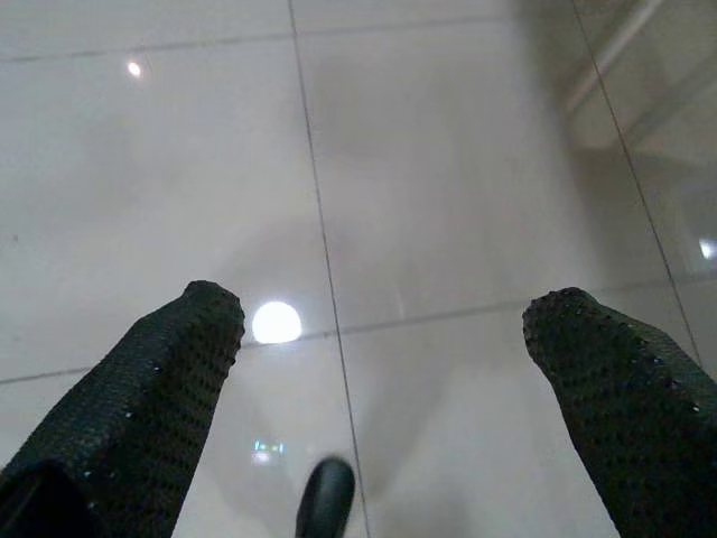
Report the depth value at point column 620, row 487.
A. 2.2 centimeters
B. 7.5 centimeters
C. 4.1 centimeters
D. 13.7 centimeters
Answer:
B.
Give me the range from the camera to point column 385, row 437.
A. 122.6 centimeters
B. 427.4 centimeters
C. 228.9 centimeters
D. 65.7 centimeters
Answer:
D.
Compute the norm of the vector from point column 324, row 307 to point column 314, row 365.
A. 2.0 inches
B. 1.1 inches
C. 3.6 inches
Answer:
C.
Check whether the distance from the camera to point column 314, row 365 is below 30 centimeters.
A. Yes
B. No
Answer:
B.
